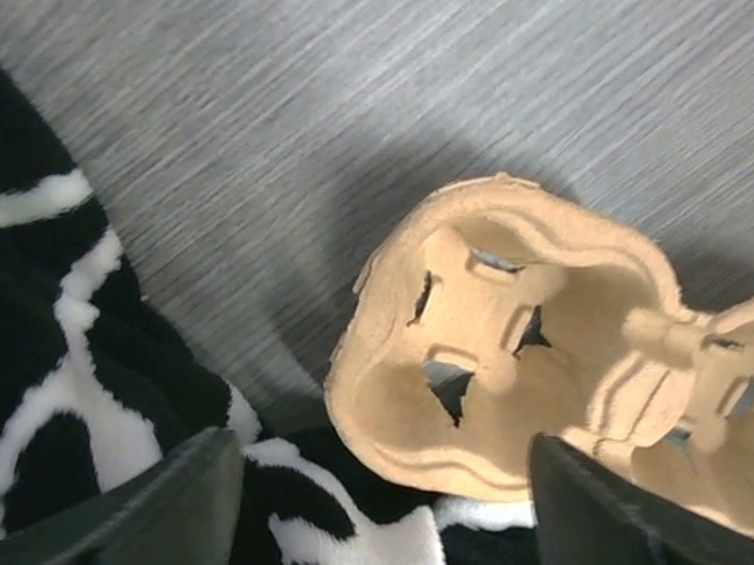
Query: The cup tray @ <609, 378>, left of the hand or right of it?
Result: Right.
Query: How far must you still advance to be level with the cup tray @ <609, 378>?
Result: 5.0cm.
